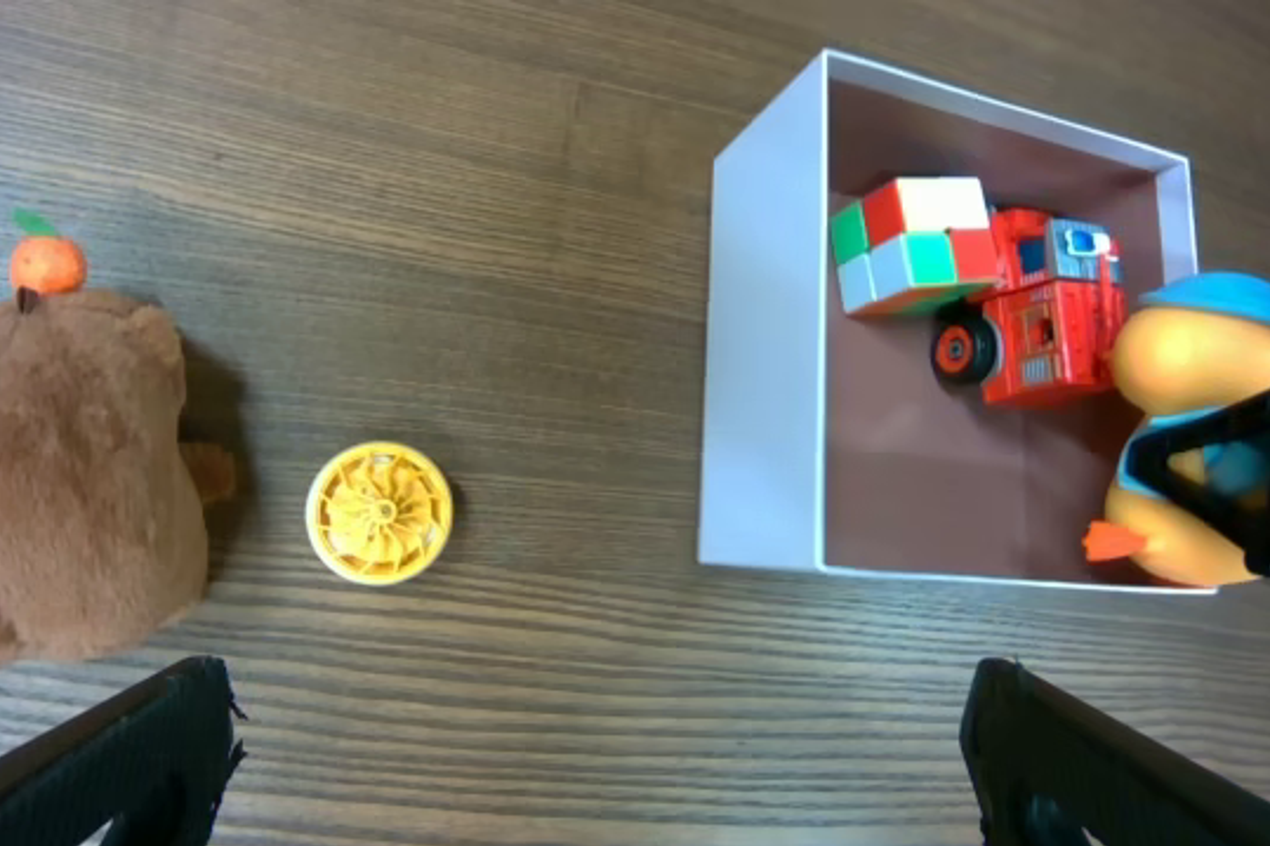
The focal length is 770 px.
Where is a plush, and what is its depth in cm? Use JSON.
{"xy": [38, 484], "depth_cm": 19.2}
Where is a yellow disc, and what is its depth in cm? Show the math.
Location: (378, 496)
Endpoints: (310, 536), (448, 490)
Apparent span = √((448 − 310)² + (536 − 490)²) = 145 px
Physical span ≈ 5.0 cm
Depth = focal length × physical span / apparent span = 770 × 5.0 / 145 = 26.6 cm
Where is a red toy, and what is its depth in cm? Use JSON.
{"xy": [1021, 342], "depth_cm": 34.4}
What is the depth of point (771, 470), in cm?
28.3
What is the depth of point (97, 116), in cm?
28.4
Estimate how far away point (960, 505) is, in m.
0.383
